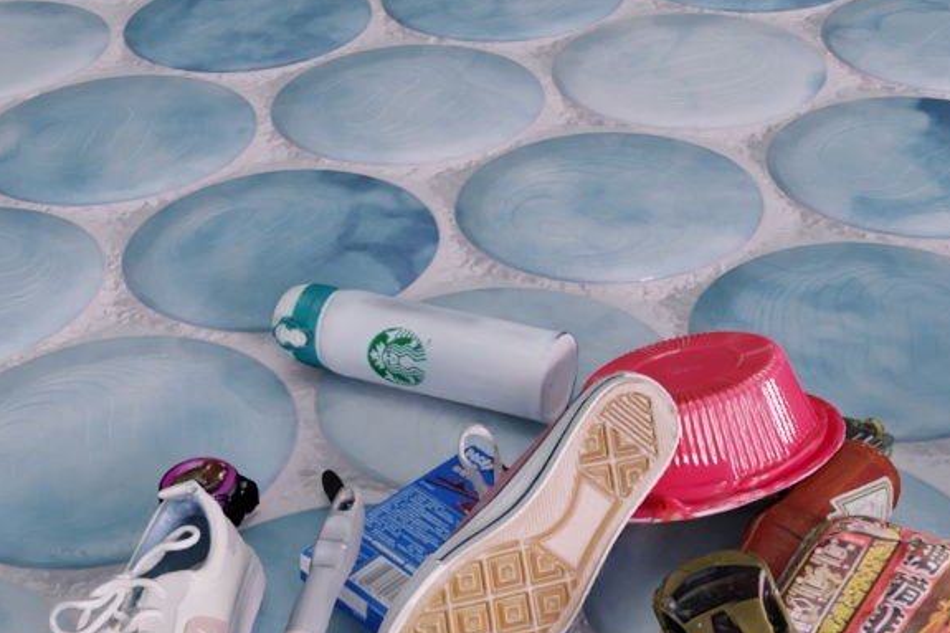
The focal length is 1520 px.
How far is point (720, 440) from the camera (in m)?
0.954
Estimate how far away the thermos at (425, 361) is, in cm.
110.1
